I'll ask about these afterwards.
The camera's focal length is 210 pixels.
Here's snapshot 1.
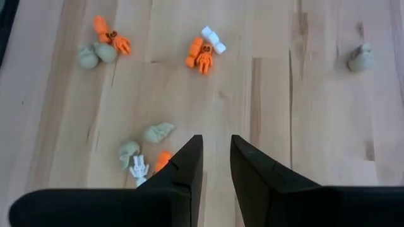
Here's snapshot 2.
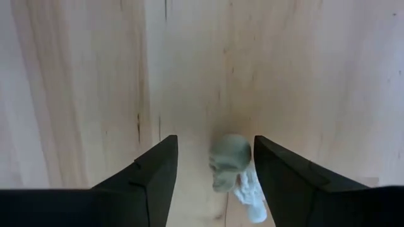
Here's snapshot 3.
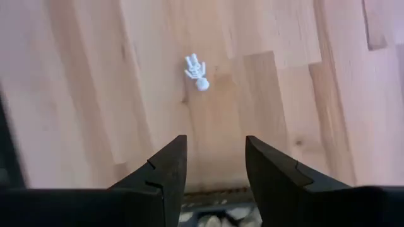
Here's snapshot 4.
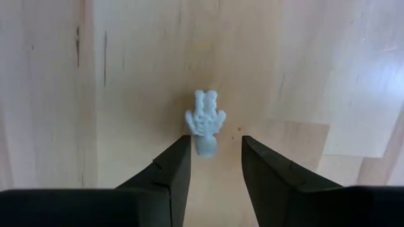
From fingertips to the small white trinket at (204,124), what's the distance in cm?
1.6 cm.
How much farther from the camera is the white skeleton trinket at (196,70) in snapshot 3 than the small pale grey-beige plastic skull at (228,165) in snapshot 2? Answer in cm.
8.1 cm.
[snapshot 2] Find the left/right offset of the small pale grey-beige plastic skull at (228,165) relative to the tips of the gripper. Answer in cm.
Right 0.4 cm.
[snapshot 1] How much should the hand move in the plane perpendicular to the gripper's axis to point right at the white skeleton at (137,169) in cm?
Left 7.6 cm, down 7.6 cm.
